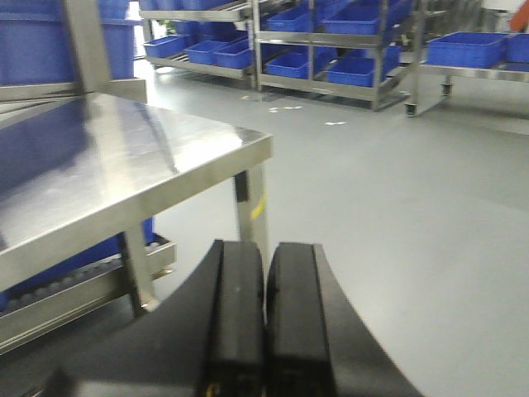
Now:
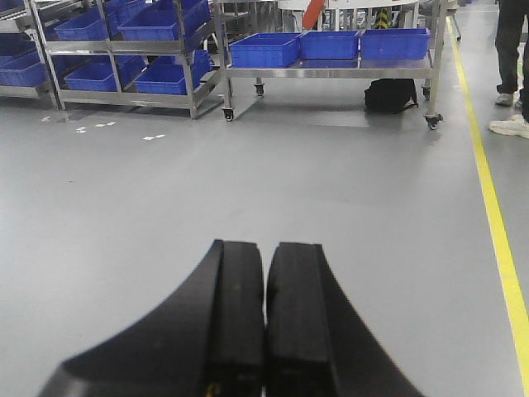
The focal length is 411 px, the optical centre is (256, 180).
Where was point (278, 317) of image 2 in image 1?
on the gripper
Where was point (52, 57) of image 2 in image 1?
[261, 45]
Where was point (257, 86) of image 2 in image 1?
[444, 86]
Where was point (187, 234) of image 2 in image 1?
[357, 210]
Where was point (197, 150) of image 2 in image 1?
[374, 140]
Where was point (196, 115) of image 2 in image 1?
[377, 107]
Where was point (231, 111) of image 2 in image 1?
[414, 107]
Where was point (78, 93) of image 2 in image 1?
[274, 77]
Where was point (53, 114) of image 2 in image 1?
[251, 94]
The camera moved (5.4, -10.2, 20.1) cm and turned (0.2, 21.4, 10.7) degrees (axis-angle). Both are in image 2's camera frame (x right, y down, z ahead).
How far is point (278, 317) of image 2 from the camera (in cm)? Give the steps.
In image 1: it moves with the camera, so can't triangulate
Estimated depth ~ 8.6 cm
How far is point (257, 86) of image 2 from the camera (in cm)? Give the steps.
In image 1: (444, 86)
Lens distortion: small
Corrected for the turn = (444, 86) rotated by (-0.2, -21.4, -10.7) degrees = (261, 78)
Parallax in y = 78 - 86 = -8 px, too small to triangulate
Estimated depth ~ 353.6 cm
